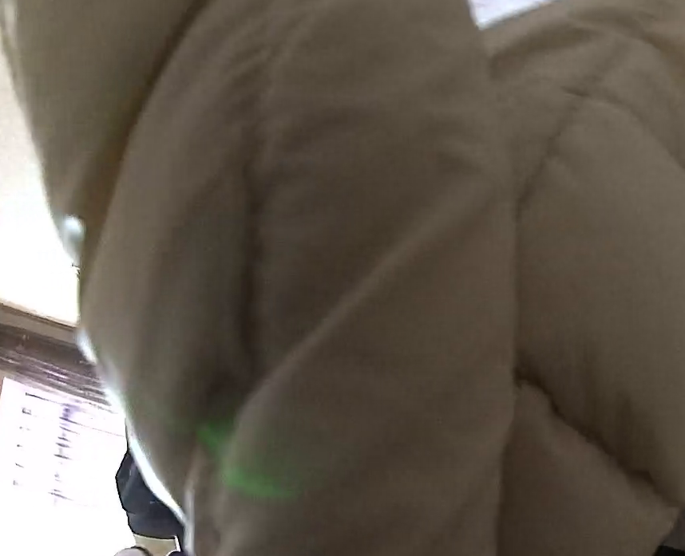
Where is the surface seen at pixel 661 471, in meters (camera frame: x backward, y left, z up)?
(-0.050, -0.040, -0.025)

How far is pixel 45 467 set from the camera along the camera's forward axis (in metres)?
3.815

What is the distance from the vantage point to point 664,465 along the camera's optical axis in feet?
0.162

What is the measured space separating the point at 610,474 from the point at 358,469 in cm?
3.2

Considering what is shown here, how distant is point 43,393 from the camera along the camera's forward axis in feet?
12.256

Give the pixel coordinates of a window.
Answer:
[38,471]

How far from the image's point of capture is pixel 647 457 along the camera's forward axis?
0.051 metres

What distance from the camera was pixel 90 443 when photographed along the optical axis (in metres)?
4.048

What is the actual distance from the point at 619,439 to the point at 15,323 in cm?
426.1

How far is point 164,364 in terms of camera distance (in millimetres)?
58

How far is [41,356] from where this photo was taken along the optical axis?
3522 mm

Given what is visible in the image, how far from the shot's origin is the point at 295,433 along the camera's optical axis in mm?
49

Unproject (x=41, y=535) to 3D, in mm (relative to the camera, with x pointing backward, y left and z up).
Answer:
(-3463, 2932, -2241)
